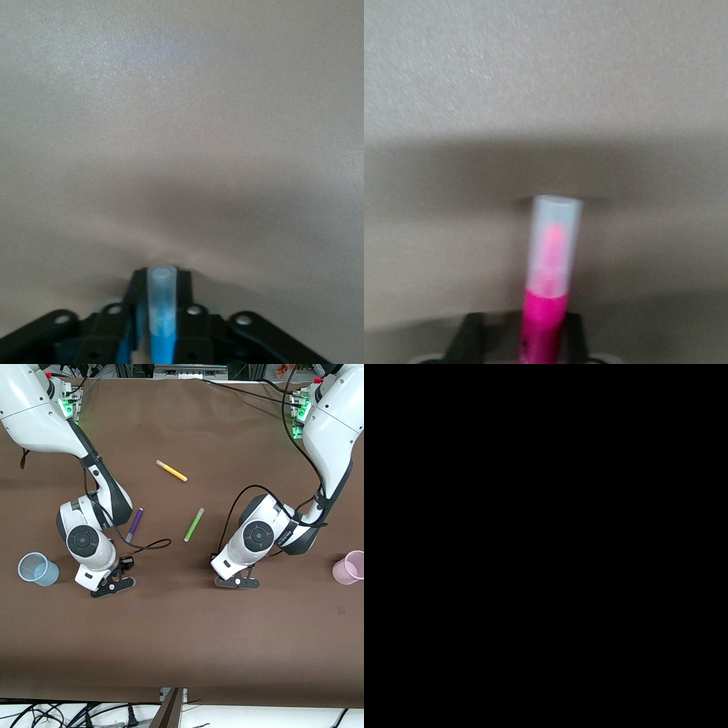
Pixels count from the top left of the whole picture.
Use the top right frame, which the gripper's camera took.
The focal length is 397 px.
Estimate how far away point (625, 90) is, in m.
0.14
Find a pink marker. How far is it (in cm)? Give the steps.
Position in the image: (547, 316)
Edges: (522, 311), (564, 316)
Size in pixels = sqrt((564 - 522)^2 + (316 - 311)^2) = 42 px
True size: about 1.5 cm
Depth = focal length * true size / size in pixels = 397 * 1.5 / 42 = 14.2 cm
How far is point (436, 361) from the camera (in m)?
0.12
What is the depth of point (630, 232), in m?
0.15
